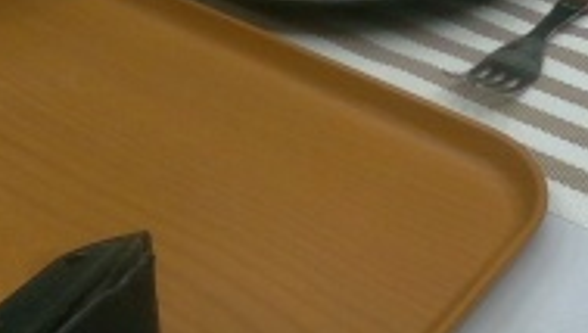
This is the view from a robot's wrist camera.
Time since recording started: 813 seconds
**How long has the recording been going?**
The recording has been going for 813 seconds.

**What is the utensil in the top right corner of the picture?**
A fork

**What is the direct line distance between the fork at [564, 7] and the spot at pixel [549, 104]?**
~7.1 centimetres

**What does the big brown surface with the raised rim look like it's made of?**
Wood or wood-look plastic

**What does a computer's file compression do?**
It makes files take up less storage space by encoding their data more efficiently.

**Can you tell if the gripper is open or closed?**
I can't tell for sure, because only one dark pointed part is visible at the bottom left.

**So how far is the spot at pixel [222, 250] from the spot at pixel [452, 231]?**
~7.2 centimetres

